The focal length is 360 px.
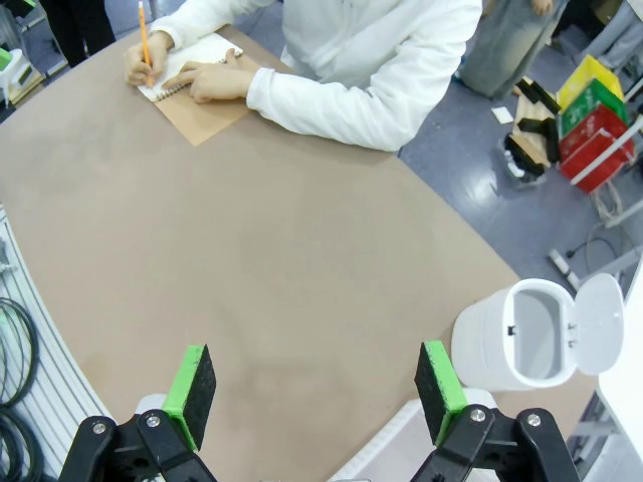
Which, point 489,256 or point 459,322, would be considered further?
point 489,256

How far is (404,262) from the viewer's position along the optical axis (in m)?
0.53

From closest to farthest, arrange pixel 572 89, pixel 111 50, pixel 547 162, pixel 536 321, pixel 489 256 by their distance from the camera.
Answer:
pixel 536 321, pixel 489 256, pixel 111 50, pixel 547 162, pixel 572 89

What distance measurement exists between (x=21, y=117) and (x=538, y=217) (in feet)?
7.06

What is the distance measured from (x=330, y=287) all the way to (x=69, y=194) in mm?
453

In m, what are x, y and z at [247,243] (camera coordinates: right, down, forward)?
(-0.105, -0.007, 0.513)

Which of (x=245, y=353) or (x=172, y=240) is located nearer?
(x=245, y=353)

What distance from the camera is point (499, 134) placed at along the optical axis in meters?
1.89

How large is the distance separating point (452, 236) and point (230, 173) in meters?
0.37

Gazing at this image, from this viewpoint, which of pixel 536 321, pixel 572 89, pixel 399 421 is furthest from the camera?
pixel 572 89

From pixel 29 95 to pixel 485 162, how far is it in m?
2.44

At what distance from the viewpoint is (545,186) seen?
1.81 metres

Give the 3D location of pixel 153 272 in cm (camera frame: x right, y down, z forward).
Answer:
(-23.7, 3.5, 47.8)

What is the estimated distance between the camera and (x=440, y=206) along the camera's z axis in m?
0.58

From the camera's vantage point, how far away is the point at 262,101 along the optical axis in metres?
0.55

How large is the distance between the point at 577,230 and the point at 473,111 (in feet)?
3.04

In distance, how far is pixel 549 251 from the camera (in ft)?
5.46

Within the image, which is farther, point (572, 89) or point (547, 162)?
point (572, 89)

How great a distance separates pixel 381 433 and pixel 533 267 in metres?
1.55

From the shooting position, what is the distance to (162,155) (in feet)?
1.80

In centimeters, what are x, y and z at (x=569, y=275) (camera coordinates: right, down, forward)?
(128.1, 14.2, 158.3)

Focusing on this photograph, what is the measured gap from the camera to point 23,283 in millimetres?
572

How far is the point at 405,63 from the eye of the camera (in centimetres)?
51.8
